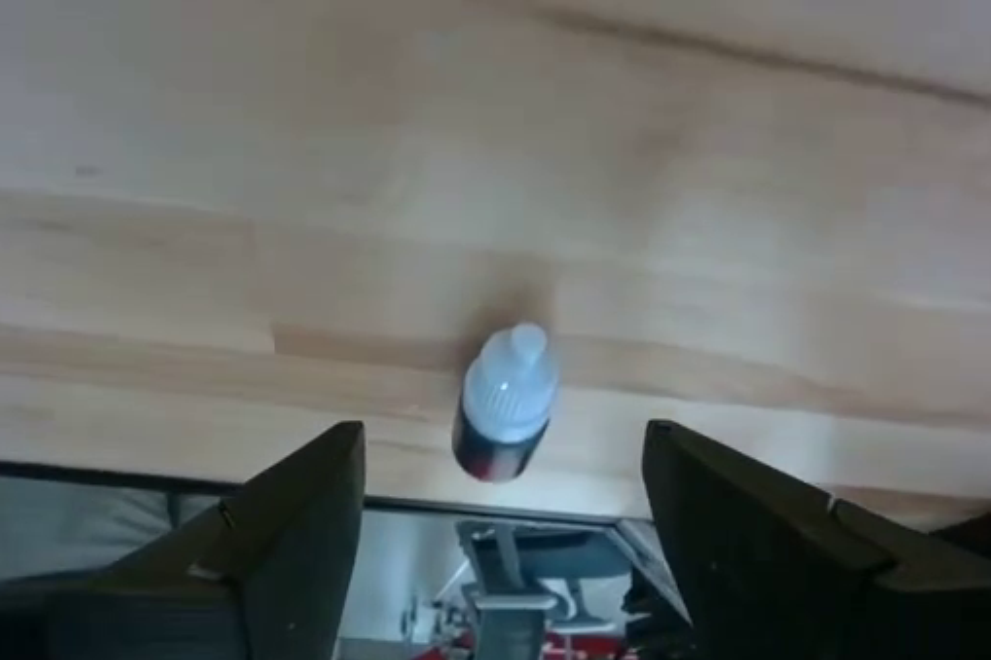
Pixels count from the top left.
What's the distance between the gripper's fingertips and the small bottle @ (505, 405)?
roughly 1.0 centimetres
